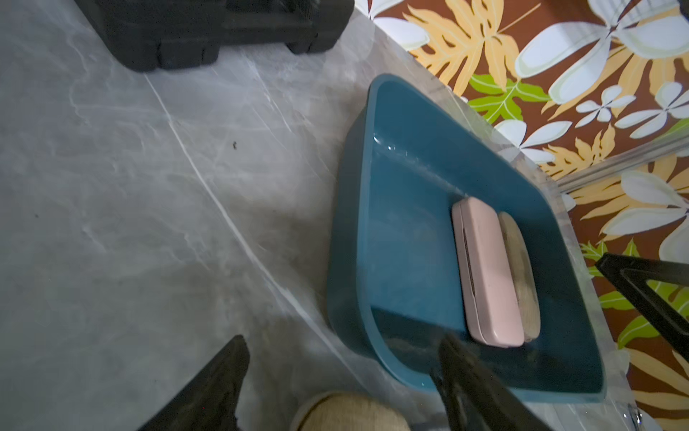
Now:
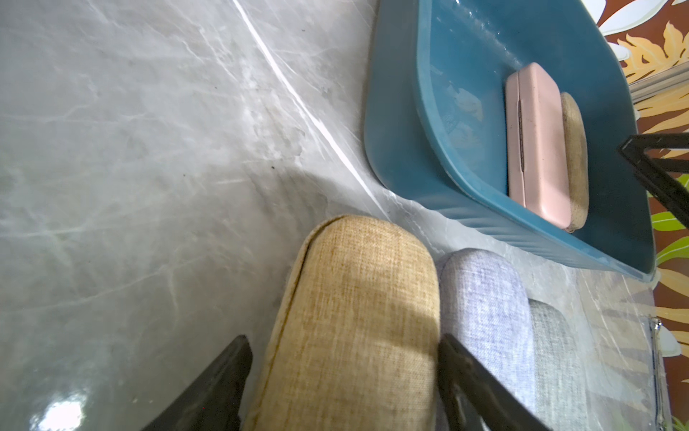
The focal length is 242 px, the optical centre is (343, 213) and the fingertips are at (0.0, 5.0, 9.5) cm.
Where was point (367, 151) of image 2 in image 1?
[328, 311]
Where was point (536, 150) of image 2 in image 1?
[482, 278]
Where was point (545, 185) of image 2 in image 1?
[495, 311]
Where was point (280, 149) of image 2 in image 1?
[248, 328]
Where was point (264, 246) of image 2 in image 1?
out of view
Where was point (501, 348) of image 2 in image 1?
out of view
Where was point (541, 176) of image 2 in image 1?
[490, 302]
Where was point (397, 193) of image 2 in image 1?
[357, 353]
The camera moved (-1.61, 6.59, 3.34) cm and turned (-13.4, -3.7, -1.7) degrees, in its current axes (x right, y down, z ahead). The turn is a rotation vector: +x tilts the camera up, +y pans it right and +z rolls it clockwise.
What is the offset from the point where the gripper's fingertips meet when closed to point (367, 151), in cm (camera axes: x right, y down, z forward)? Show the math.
Same point in image 1: (328, 311)
Lens distortion: small, but non-square pixels can throw off triangulation
Depth by eye ~ 16.1 cm
Right of the camera ~ 1.6 cm
Down from the camera ~ -3.9 cm
From the fingertips = (right, down, depth) - fingertips = (1.6, -3.9, 16.1) - (0.0, 5.0, 9.5) = (1.6, -8.9, 6.6) cm
Would the fingertips close on that exact spot? no
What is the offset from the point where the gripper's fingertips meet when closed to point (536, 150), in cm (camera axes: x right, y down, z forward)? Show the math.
Same point in image 1: (482, 278)
Lens distortion: small, but non-square pixels can throw off triangulation
Depth by eye ~ 23.7 cm
Right of the camera ~ 19.0 cm
Down from the camera ~ -5.8 cm
From the fingertips = (right, down, depth) - fingertips = (19.0, -5.8, 23.7) - (0.0, 5.0, 9.5) = (19.0, -10.8, 14.2) cm
Would the fingertips close on that exact spot? no
